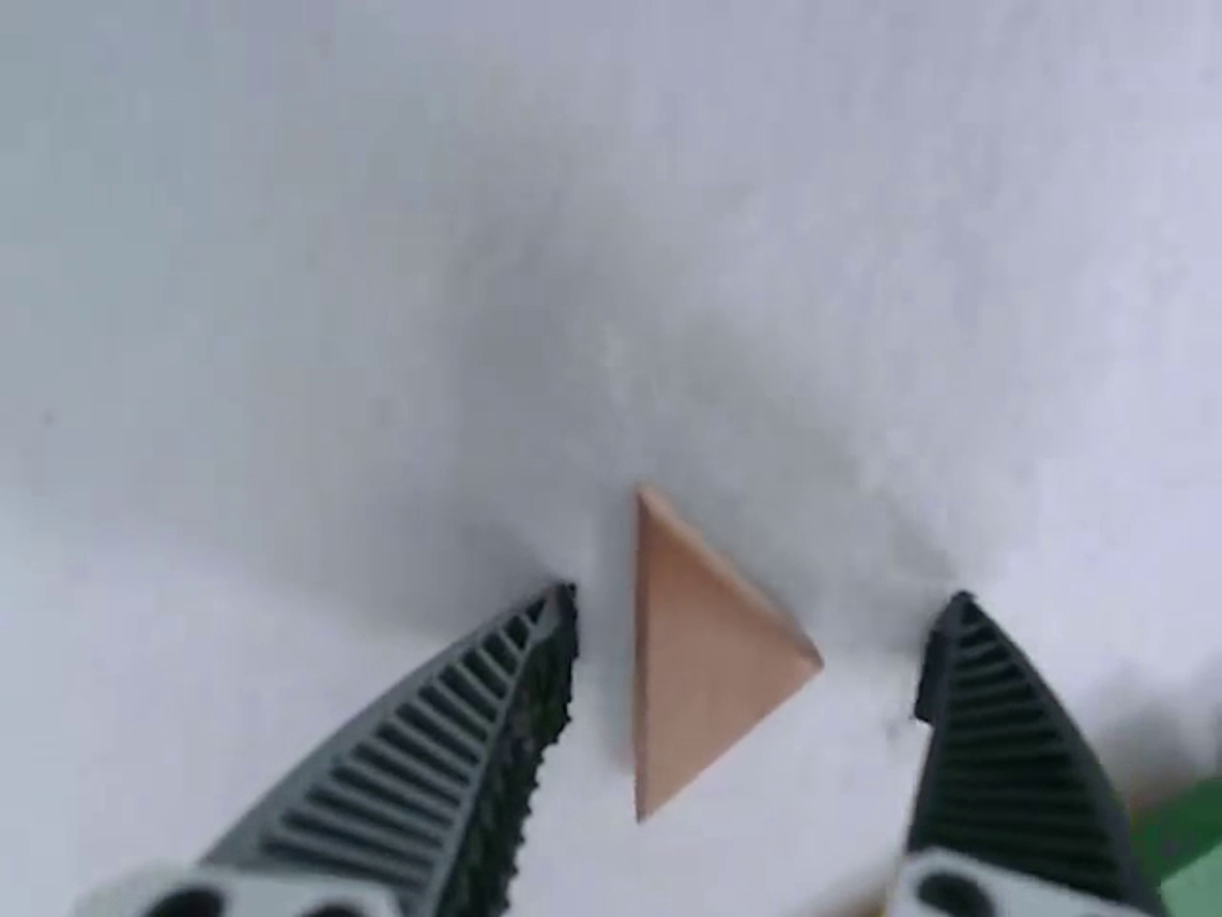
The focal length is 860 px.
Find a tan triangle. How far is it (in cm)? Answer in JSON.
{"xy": [722, 660], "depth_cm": 12.2}
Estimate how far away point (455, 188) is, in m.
0.105
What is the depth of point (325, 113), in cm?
10.1
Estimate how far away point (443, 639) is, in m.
0.125
